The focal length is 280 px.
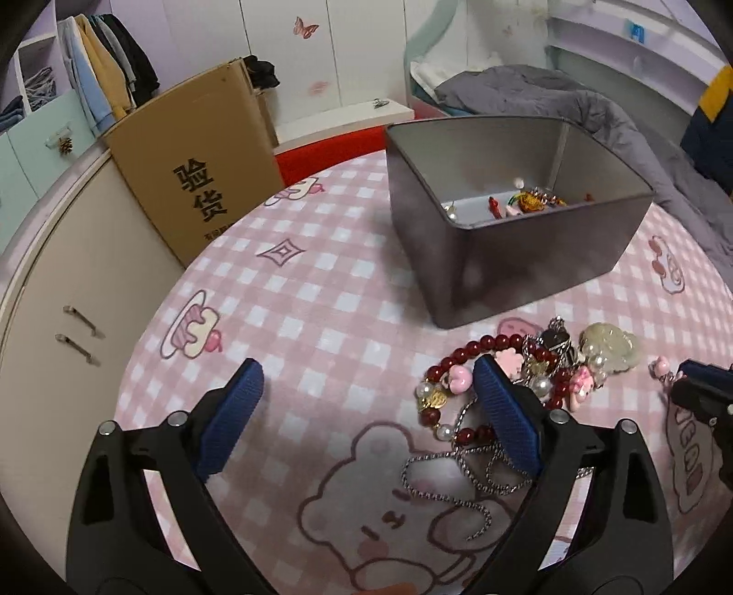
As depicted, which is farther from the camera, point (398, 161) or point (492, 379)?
point (398, 161)

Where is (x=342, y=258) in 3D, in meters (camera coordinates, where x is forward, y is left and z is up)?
(0.172, 0.016, 0.015)

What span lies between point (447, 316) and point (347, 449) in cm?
7.5

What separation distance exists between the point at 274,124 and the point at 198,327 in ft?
4.686

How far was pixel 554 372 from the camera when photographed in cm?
10.8

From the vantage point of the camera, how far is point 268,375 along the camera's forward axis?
0.429 feet

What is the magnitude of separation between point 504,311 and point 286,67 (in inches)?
57.54

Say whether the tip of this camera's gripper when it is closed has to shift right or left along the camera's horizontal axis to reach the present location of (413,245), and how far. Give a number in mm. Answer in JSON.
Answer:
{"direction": "right", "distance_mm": 23}

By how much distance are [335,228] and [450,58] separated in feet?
5.376

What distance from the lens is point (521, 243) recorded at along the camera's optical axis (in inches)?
3.72

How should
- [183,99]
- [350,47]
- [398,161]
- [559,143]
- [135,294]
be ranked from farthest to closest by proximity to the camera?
[350,47] → [135,294] → [183,99] → [559,143] → [398,161]

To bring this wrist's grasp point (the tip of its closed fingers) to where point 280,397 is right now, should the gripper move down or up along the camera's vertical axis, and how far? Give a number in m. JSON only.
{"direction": "down", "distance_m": 0.020}

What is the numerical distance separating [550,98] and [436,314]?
119.3 cm

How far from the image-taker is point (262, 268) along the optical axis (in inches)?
6.92

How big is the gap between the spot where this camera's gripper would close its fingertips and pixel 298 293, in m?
0.057

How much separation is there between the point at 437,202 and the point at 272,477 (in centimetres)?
13.4

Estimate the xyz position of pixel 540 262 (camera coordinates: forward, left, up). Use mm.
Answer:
(108, -76, 9)

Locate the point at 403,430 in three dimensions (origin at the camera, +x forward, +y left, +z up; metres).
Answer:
(0.109, -0.015, -0.063)

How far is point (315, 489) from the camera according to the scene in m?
0.095

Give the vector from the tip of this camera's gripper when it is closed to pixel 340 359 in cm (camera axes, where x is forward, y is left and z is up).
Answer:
(0.2, 1.4, -0.3)

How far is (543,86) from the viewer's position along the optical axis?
36.64 inches

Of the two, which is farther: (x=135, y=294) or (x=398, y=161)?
(x=135, y=294)

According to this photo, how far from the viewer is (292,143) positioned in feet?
3.539

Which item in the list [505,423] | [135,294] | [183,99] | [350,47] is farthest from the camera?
[350,47]

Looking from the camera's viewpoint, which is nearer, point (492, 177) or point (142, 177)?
point (492, 177)

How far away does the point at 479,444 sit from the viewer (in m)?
0.099

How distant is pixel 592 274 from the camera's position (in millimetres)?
135
